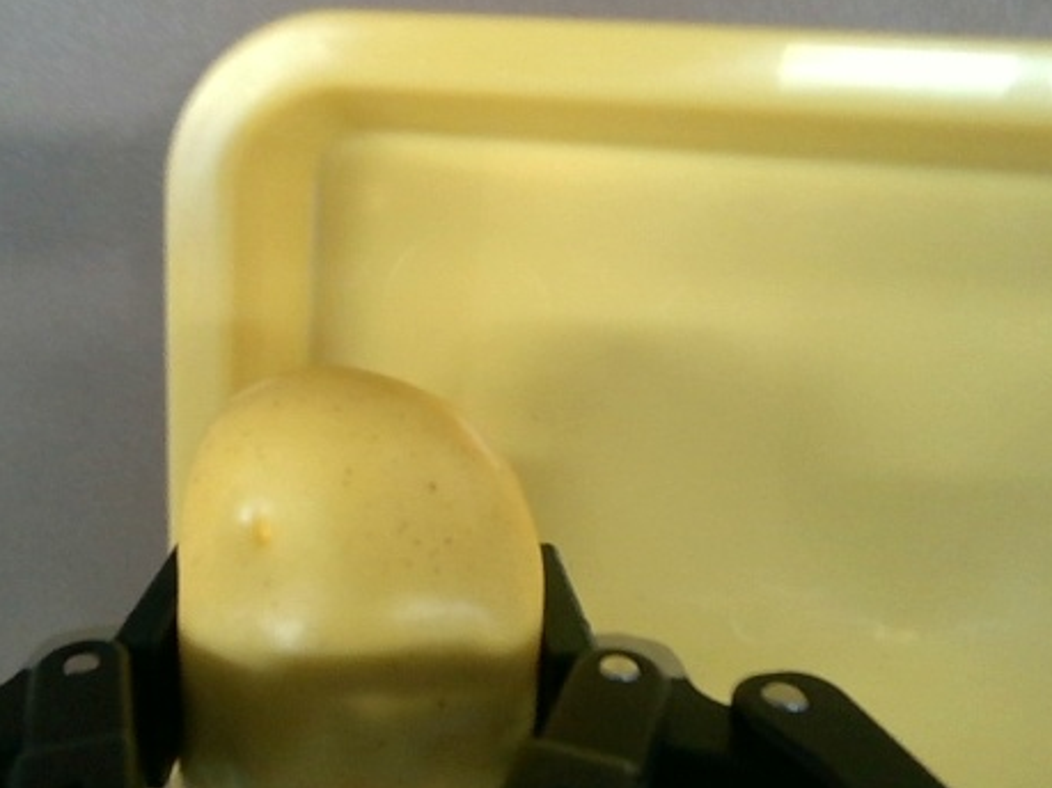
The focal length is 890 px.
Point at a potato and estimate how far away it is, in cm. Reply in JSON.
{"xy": [363, 578], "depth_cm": 12.1}
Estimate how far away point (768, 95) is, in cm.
17.6
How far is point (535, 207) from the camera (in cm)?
20.5
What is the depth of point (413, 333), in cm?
21.5
